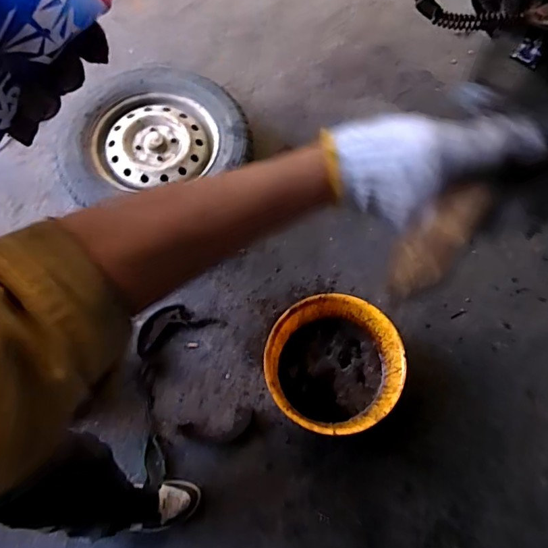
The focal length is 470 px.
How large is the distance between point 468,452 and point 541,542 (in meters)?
0.278

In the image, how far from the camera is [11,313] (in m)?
0.271

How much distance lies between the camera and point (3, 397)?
258 millimetres

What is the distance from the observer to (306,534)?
1.111 meters

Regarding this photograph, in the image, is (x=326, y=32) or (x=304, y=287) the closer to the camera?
(x=304, y=287)

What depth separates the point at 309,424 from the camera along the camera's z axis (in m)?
1.088

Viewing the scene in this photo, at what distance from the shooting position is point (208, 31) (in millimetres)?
1827

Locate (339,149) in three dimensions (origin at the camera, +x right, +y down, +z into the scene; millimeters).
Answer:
(41, -76, 290)

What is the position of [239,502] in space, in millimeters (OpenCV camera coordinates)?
(-87, 589, 1170)

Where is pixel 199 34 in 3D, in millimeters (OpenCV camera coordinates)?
(-273, -890, 1827)

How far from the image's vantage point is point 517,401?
1207mm

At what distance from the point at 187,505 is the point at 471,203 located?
3.478 feet

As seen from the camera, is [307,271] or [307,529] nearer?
[307,529]

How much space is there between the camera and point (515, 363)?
1260mm

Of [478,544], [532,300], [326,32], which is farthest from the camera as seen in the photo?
[326,32]

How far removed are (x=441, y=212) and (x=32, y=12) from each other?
24.7cm

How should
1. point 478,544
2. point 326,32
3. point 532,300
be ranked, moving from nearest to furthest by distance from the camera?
point 478,544, point 532,300, point 326,32

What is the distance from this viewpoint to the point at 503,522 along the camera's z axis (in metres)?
1.106

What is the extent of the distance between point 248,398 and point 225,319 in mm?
231

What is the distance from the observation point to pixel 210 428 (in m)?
1.189

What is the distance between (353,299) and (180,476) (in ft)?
2.015

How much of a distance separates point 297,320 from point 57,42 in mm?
1006

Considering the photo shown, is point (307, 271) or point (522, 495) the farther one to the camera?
point (307, 271)
